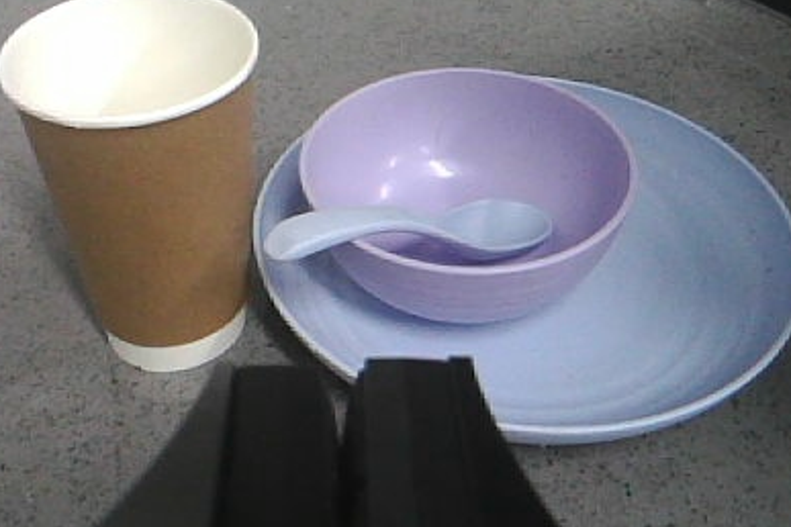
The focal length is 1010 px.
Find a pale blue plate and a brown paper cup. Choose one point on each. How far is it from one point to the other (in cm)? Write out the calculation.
Pale blue plate: at (689, 311), depth ≈ 41.6 cm
Brown paper cup: at (142, 180), depth ≈ 33.5 cm
Gap in the image plane ≈ 21.5 cm
Depth gap = 41.6 − 33.5 = 8.1 cm
Distance = √(gap in the image plane² + depth gap²) = √(21.5² + 8.1²) = 23.0 cm
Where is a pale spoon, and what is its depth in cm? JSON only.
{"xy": [407, 221], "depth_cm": 38.9}
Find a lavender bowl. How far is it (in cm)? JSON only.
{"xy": [467, 190], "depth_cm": 47.2}
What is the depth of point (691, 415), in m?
0.355
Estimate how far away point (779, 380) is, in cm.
40.1
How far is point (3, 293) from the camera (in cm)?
44.7
